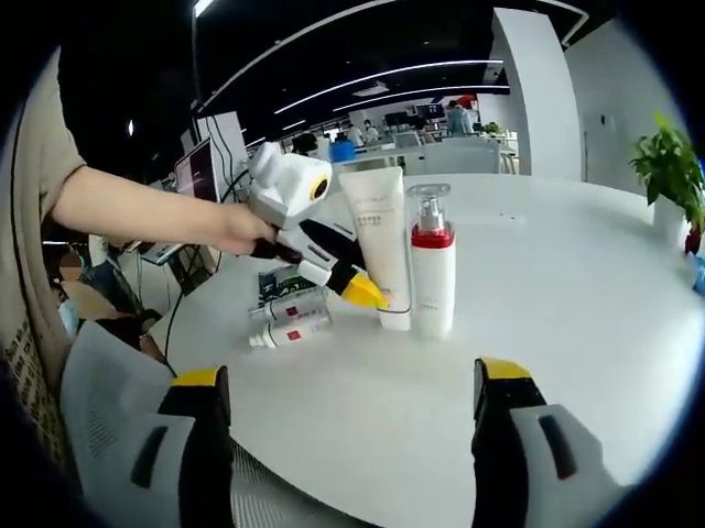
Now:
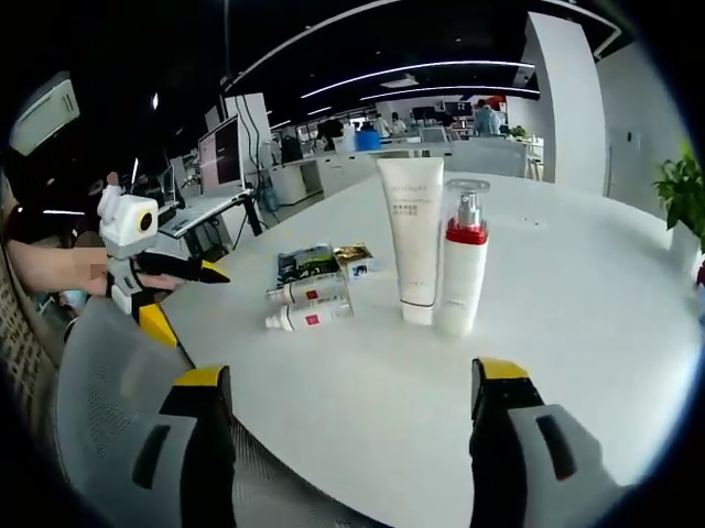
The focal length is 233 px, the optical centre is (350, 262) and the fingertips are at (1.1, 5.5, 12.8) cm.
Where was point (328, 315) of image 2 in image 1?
[309, 329]
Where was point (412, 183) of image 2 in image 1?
[374, 194]
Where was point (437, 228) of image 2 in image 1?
[403, 235]
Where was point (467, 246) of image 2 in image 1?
[433, 251]
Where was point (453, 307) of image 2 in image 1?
[427, 310]
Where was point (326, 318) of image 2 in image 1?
[307, 333]
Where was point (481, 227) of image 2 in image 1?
[446, 230]
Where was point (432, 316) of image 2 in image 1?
[410, 321]
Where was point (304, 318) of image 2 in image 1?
[286, 334]
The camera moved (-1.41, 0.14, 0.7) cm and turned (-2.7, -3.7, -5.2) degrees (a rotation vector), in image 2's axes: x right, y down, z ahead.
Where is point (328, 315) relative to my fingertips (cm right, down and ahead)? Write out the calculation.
Same point in image 1: (309, 329)
Lens distortion: small
Without the rotation = (309, 329) rotated by (2.7, 3.7, 5.2) degrees = (319, 313)
Disparity in x = 319 - 328 = -9 px, too small to triangulate
Estimated depth: about 28.6 cm
Right of the camera = (x - centre x) * depth / focal length = (328 - 350) * 28.6 / 233 = -2.7 cm
Down from the camera = (y - centre y) * depth / focal length = (315 - 262) * 28.6 / 233 = 6.5 cm
From the fingertips = (right, down, depth) - fingertips = (-2.7, 6.5, 28.6) - (1.1, 5.5, 12.8) = (-3.8, 1.0, 15.8) cm
If I closed now, would that point be between the fingertips? no
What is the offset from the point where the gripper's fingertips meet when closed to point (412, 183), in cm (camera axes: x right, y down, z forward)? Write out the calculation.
Same point in image 1: (374, 194)
Lens distortion: too large to triangulate
Estimated depth: about 18.8 cm
Right of the camera: about 5.3 cm
Down from the camera: about -6.9 cm
From the fingertips = (right, down, depth) - fingertips = (5.3, -6.9, 18.8) - (1.1, 5.5, 12.8) = (4.2, -12.4, 6.0) cm
If I closed now, would that point be between the fingertips? no
